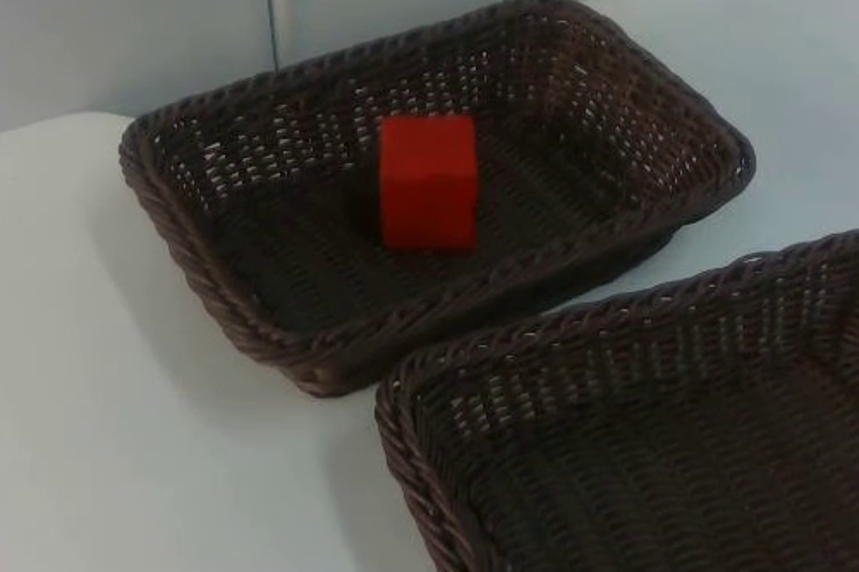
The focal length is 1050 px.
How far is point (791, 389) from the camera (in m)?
0.52
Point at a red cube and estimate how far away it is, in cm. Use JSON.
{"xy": [425, 179], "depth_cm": 52.5}
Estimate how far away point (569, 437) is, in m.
0.50
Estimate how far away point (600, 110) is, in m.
0.61
